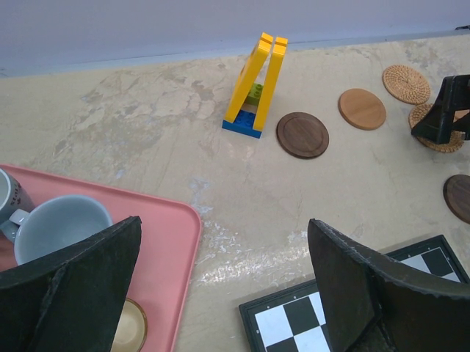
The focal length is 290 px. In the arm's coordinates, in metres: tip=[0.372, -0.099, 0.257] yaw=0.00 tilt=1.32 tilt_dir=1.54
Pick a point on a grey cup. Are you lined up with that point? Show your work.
Grey cup: at (7, 194)
Where the gripper would land if lowered straight down: (210, 285)
Error right in the picture ≈ -0.212 m
Error up in the picture ≈ 0.072 m
Picture right, in the arm's axes = (cos(yaw), sin(yaw)) = (cos(0.00), sin(0.00)) = (1.000, 0.000)
Picture up, in the arm's axes = (-sin(yaw), cos(yaw)) = (0.000, 1.000)
Move = error right · picture right + error up · picture up = -0.212 · (1.000, 0.000) + 0.072 · (0.000, 1.000) = (-0.212, 0.072) m
Target = tip + move = (0.372, -0.099) + (-0.212, 0.072) = (0.160, -0.027) m
Distance to move = √((-0.212)² + 0.072²) = 0.224 m
Lined up (within 0.02 m)? 0.224 ≥ 0.02, so no
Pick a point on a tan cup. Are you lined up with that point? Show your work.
Tan cup: at (131, 326)
Where the gripper would land if lowered straight down: (210, 285)
Error right in the picture ≈ -0.079 m
Error up in the picture ≈ -0.048 m
Picture right, in the arm's axes = (cos(yaw), sin(yaw)) = (cos(0.00), sin(0.00)) = (1.000, 0.000)
Picture up, in the arm's axes = (-sin(yaw), cos(yaw)) = (0.000, 1.000)
Move = error right · picture right + error up · picture up = -0.079 · (1.000, 0.000) + (-0.048) · (0.000, 1.000) = (-0.079, -0.048) m
Target = tip + move = (0.372, -0.099) + (-0.079, -0.048) = (0.293, -0.147) m
Distance to move = √((-0.079)² + (-0.048)²) = 0.092 m
Lined up (within 0.02 m)? 0.092 ≥ 0.02, so no
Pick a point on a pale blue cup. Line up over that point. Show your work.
Pale blue cup: at (59, 224)
Where the gripper would land if lowered straight down: (210, 285)
Error right in the picture ≈ -0.166 m
Error up in the picture ≈ 0.050 m
Picture right, in the arm's axes = (cos(yaw), sin(yaw)) = (cos(0.00), sin(0.00)) = (1.000, 0.000)
Picture up, in the arm's axes = (-sin(yaw), cos(yaw)) = (0.000, 1.000)
Move = error right · picture right + error up · picture up = -0.166 · (1.000, 0.000) + 0.050 · (0.000, 1.000) = (-0.166, 0.050) m
Target = tip + move = (0.372, -0.099) + (-0.166, 0.050) = (0.206, -0.049) m
Distance to move = √((-0.166)² + 0.050²) = 0.173 m
Lined up before the move (within 0.02 m)? 0.173 ≥ 0.02, so no
